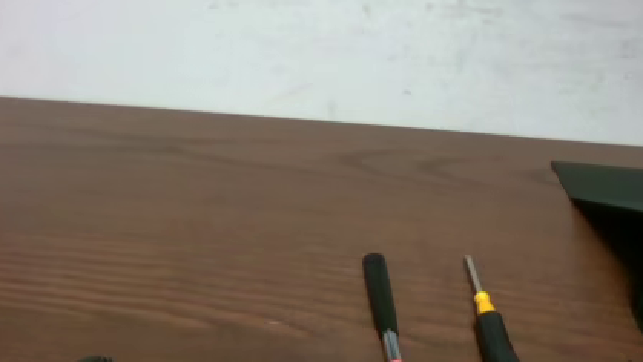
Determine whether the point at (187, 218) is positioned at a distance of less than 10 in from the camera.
no

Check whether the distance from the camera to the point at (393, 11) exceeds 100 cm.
no

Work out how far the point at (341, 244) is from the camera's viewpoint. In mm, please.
Its depth is about 404 mm.

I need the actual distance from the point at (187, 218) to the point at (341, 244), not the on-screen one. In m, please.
0.136 m or so.

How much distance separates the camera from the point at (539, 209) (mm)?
Somewhere near 453 mm.

